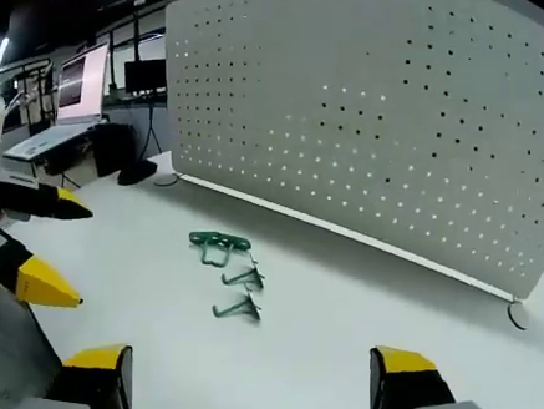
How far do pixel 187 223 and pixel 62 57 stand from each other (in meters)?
5.719

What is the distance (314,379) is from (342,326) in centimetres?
6.9

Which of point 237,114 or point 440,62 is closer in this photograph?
point 440,62

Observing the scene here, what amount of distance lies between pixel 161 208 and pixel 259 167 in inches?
7.10

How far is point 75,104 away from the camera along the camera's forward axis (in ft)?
2.027

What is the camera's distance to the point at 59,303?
0.384 ft

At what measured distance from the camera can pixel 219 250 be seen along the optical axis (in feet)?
1.103

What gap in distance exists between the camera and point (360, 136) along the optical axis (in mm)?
320

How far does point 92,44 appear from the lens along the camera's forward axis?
0.579 metres

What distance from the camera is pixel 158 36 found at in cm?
373.0

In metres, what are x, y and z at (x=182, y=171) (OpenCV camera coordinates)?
(-0.186, -0.071, 0.527)

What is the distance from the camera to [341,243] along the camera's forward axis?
1.203 ft

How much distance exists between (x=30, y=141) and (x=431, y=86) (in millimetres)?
973

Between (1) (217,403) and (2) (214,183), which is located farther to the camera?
(2) (214,183)

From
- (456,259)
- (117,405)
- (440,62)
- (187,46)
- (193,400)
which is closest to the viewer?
(117,405)

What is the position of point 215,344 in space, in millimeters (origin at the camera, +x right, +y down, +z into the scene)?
(-50, 128, 213)

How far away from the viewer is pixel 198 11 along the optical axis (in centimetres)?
35.0

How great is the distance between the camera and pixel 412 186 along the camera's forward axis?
1.006ft

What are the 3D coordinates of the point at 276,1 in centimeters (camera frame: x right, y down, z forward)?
(1.5, -28.4, 28.8)

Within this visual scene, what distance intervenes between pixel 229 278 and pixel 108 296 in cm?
14.5

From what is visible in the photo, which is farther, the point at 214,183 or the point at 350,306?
the point at 214,183

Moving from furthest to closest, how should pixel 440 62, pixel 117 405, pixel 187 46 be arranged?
pixel 187 46 → pixel 440 62 → pixel 117 405

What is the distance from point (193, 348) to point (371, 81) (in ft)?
1.150
